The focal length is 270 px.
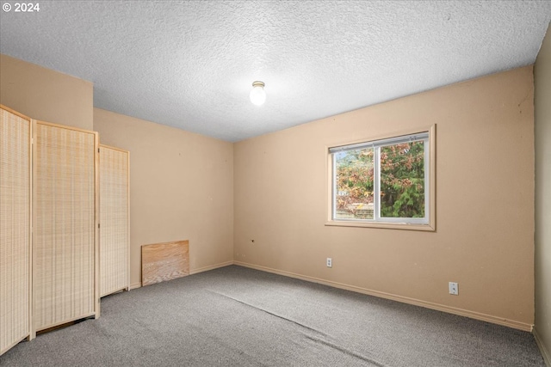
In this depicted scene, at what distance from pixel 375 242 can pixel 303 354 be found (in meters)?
1.70

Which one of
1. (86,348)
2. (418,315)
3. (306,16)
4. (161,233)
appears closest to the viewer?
(306,16)

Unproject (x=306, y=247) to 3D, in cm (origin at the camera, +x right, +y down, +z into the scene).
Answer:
(47, 96, 395)

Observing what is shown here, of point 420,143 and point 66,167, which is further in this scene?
point 420,143

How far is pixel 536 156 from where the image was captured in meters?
2.24

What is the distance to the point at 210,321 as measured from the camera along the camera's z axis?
8.39 feet

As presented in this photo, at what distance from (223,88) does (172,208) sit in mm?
2212

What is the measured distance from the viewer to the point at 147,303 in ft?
9.86

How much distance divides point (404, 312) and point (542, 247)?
131cm

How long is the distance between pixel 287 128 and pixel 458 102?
7.61 ft

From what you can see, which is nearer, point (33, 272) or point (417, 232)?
point (33, 272)

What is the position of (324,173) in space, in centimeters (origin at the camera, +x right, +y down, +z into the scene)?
(70, -15, 380)

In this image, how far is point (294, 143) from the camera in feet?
13.8

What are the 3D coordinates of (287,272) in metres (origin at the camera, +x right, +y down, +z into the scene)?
(0.18, 1.42, 4.20)

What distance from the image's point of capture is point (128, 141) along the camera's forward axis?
12.1 ft

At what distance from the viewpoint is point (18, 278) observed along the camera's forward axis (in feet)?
6.70

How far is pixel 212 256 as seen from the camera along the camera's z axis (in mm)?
4684

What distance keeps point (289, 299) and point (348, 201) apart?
4.96 ft

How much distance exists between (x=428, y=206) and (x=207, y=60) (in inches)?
107

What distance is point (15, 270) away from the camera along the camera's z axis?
6.60ft

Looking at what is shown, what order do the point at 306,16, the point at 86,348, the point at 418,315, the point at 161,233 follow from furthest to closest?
the point at 161,233, the point at 418,315, the point at 86,348, the point at 306,16

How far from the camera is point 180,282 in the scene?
383cm

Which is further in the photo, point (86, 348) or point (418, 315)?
point (418, 315)
